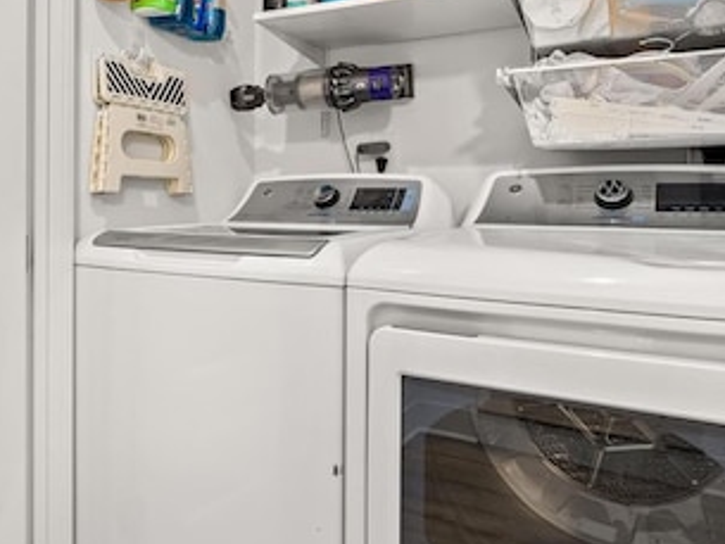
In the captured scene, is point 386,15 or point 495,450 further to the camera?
point 386,15

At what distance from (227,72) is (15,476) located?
1188 millimetres

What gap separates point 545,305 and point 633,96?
0.54m

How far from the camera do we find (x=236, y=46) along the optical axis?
5.97ft

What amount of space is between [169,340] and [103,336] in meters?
0.20

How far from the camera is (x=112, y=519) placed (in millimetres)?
1287

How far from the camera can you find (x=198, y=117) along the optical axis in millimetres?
1686

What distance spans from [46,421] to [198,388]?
0.42 metres

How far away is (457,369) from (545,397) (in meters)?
0.12

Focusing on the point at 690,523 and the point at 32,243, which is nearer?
the point at 690,523

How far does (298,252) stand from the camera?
3.37ft

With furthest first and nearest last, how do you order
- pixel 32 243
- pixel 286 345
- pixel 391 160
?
1. pixel 391 160
2. pixel 32 243
3. pixel 286 345

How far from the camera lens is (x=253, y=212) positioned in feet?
5.44

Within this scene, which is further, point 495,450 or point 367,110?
point 367,110

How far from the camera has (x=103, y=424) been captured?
1279mm

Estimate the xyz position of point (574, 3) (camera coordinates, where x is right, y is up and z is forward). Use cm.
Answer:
(40, 51, 117)

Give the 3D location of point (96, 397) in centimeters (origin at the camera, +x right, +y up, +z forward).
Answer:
(-56, -26, 129)

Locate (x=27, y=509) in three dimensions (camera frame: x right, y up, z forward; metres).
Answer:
(-0.70, -0.49, 1.28)

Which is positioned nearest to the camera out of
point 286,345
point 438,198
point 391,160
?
point 286,345

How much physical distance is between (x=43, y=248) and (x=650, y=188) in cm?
125

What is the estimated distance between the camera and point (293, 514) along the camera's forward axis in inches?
41.6

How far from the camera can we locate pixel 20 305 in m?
1.22

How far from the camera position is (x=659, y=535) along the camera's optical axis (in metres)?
0.89
